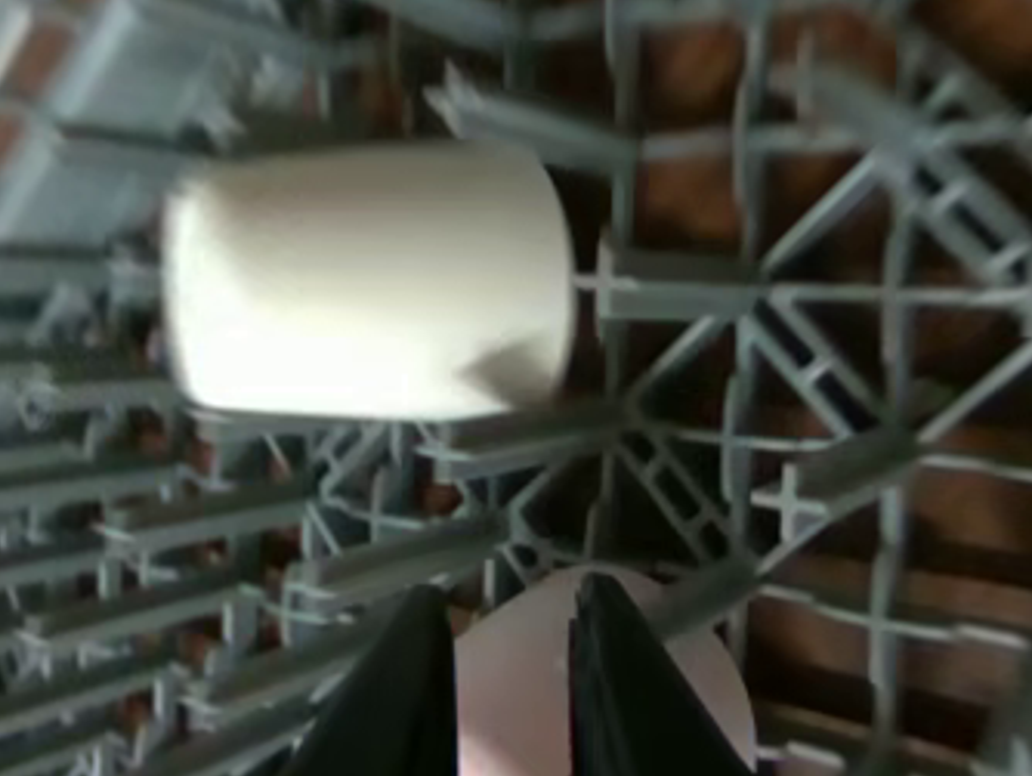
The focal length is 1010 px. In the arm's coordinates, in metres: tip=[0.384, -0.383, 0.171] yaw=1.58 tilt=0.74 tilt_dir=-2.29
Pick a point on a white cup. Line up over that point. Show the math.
White cup: at (366, 264)
Where the gripper would land: (889, 474)
Error right in the picture ≈ -0.092 m
Error up in the picture ≈ 0.046 m
Picture right, in the arm's axes = (cos(yaw), sin(yaw)) = (cos(1.58), sin(1.58)) = (-0.009, 1.000)
Picture up, in the arm's axes = (-sin(yaw), cos(yaw)) = (-1.000, -0.009)
Move = error right × picture right + error up × picture up = -0.092 × (-0.009, 1.000) + 0.046 × (-1.000, -0.009) = (-0.045, -0.092) m
Target = tip + move = (0.384, -0.383) + (-0.045, -0.092) = (0.339, -0.475) m
Distance to move = √((-0.045)² + (-0.092)²) = 0.102 m
Already lined up (within 0.02 m)? 0.102 ≥ 0.02, so no
